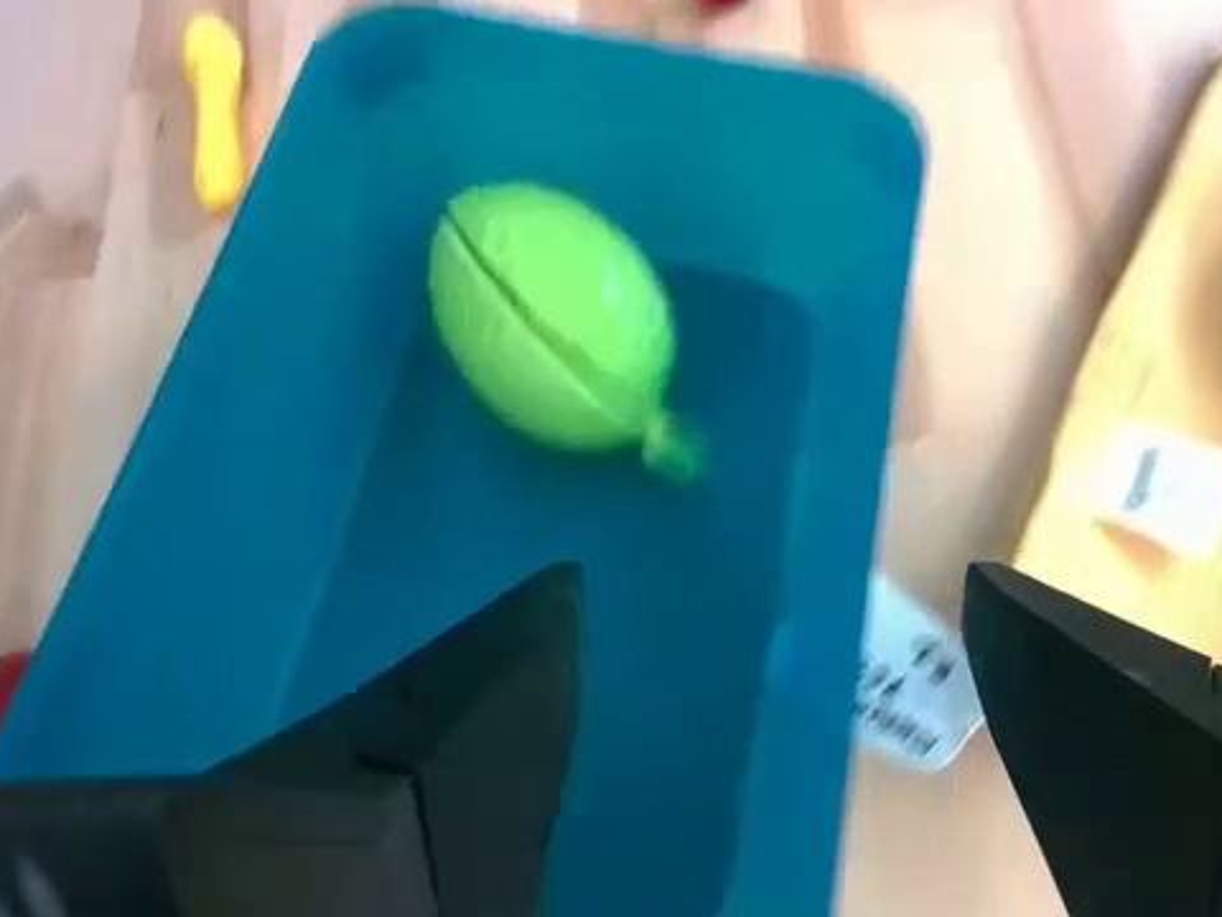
Question: Is less or more of the teal tupperware found on the photo's left half than on its right half?
Answer: More.

Question: Starting at the middle of the photo, does the path to the teal tupperware head towards or away from the right border?
Answer: Away from.

Question: If the robot must leave behind whichever item appears nearer the top of the photo, which of the light green fruit at pixel (553, 317) or the teal tupperware does it take?
Answer: The teal tupperware.

Question: Suppose the image is mirrored top-to-bottom; is the light green fruit at pixel (553, 317) then positioned lower in it than the teal tupperware?
Answer: Yes.

